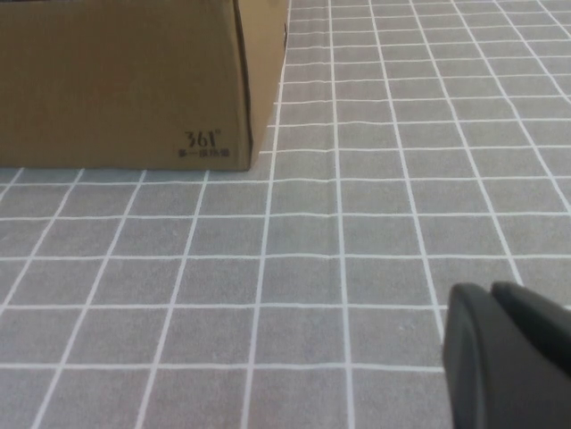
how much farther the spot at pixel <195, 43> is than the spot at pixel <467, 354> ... 0.24 m
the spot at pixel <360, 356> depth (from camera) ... 0.27 m
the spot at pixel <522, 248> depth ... 0.32 m
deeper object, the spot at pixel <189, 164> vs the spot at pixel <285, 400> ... the spot at pixel <189, 164>
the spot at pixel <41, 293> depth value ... 0.31 m
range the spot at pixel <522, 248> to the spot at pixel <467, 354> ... 0.24 m
